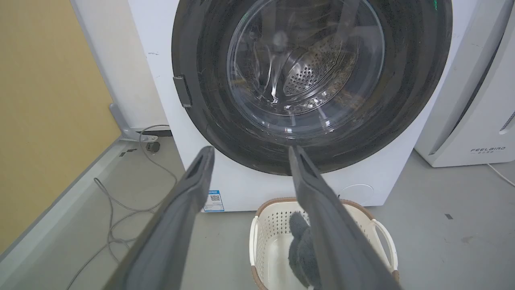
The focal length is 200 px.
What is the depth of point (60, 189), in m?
0.718
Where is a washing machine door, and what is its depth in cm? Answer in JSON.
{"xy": [312, 120], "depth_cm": 48.0}
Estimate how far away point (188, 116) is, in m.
0.440
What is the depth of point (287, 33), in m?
0.377
